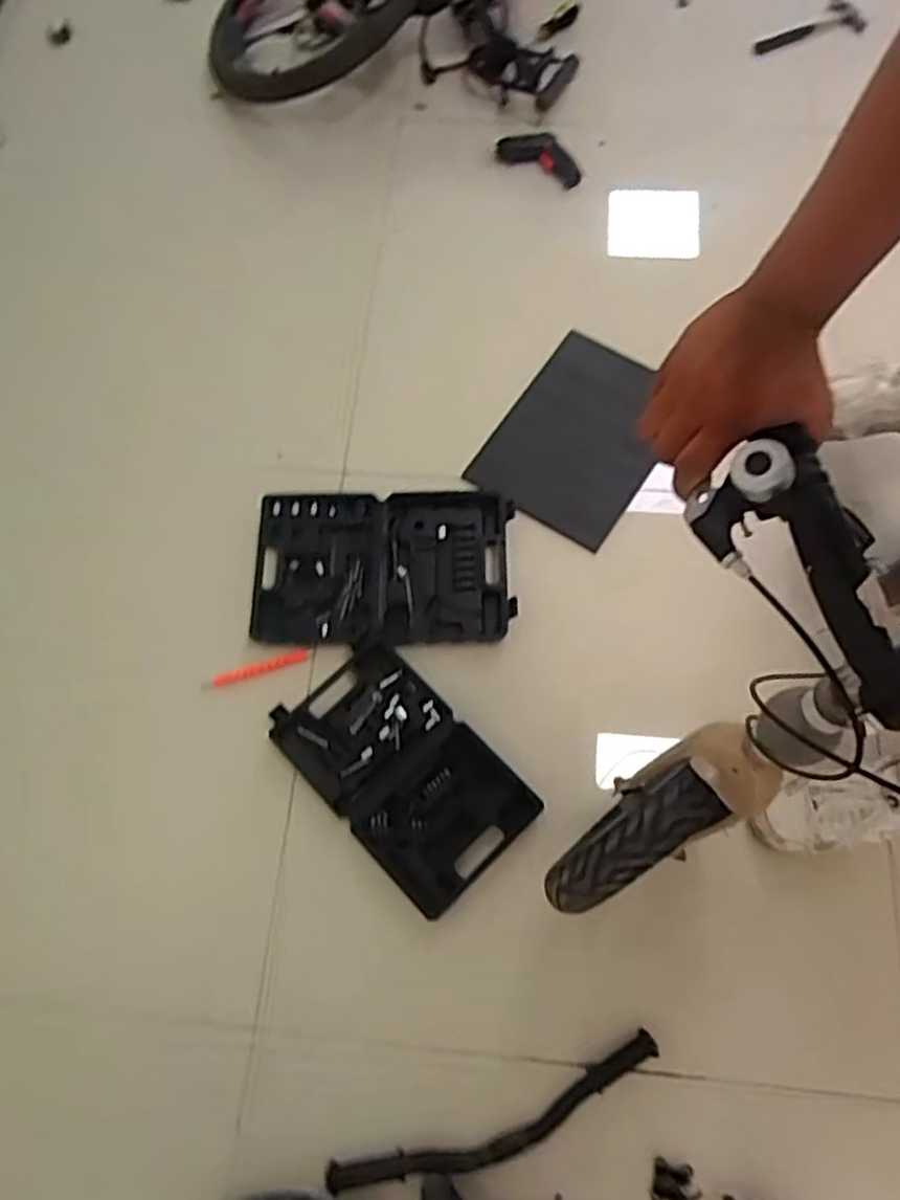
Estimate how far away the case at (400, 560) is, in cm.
115.8
